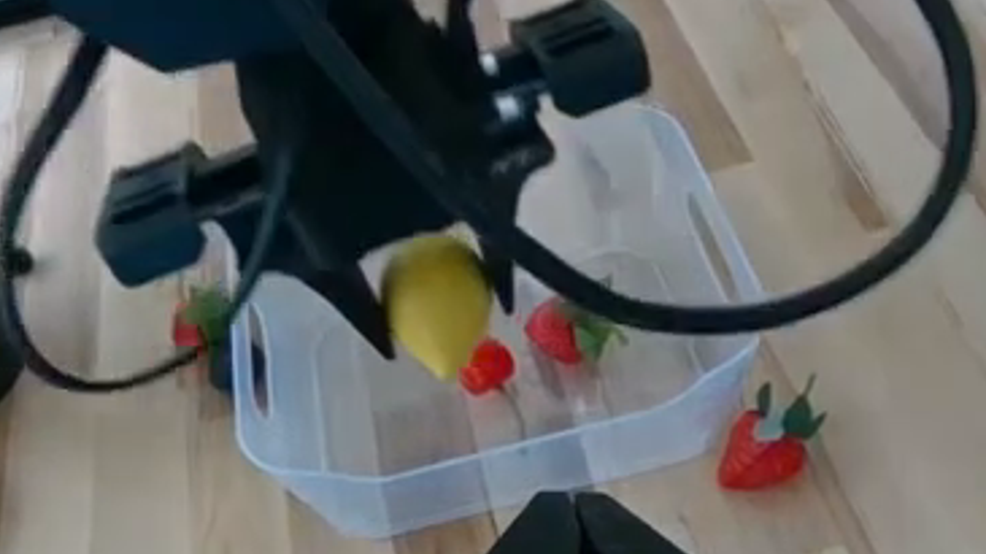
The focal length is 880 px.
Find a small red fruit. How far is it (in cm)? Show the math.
Position in the image: (568, 333)
Endpoints: (529, 316), (603, 351)
Apparent span = sqrt((603 - 529)**2 + (351 - 316)**2) = 82 px
True span ~ 3.7 cm
Distance from the camera = focal length * true span / apparent span = 880 * 3.7 / 82 = 39.7 cm
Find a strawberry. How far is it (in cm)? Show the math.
Position in the image: (765, 441)
Endpoints: (736, 419), (806, 448)
Apparent span = sqrt((806 - 736)**2 + (448 - 419)**2) = 76 px
True span ~ 2.9 cm
Distance from the camera = focal length * true span / apparent span = 880 * 2.9 / 76 = 33.6 cm
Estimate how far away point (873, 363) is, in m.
0.378
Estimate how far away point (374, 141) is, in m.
0.255
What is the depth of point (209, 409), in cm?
41.0
